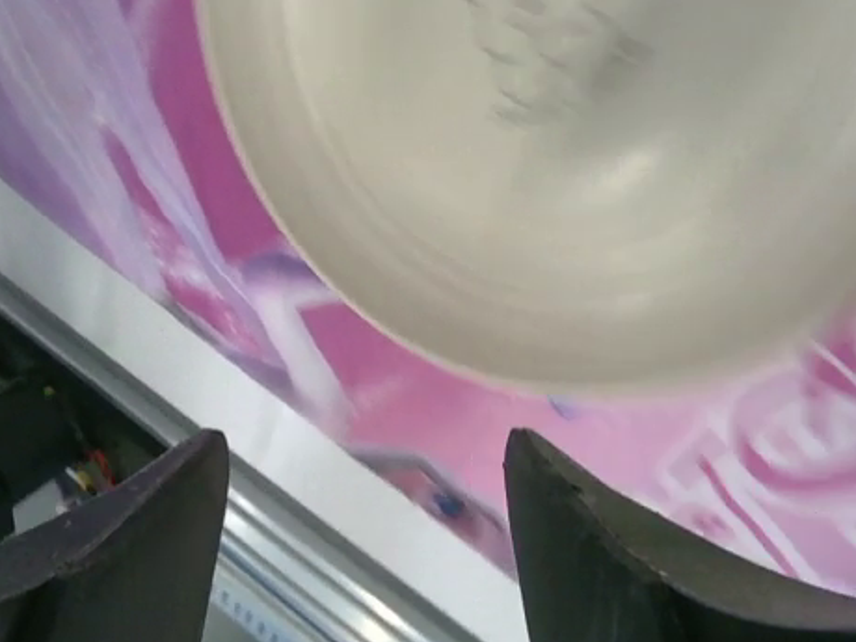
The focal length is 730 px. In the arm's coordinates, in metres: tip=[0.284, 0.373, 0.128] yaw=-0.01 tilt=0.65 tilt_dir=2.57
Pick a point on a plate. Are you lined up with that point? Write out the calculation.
Plate: pixel (592, 138)
Going straight down, the gripper lands at: (551, 259)
Offset right in the image: about 0.008 m
Offset up in the image: about 0.040 m
Image right, in the arm's axes = (cos(yaw), sin(yaw)) = (cos(-0.01), sin(-0.01)) = (1.000, -0.010)
Image up, in the arm's axes = (-sin(yaw), cos(yaw)) = (0.010, 1.000)
Move = offset right * image right + offset up * image up = 0.008 * (1.000, -0.010) + 0.040 * (0.010, 1.000) = (0.008, 0.040) m
Goal = tip + move = (0.284, 0.373) + (0.008, 0.040) = (0.292, 0.413) m
Length of the move = sqrt(0.008^2 + 0.040^2) = 0.041 m
Lined up (within 0.02 m)? 0.041 >= 0.02, so no
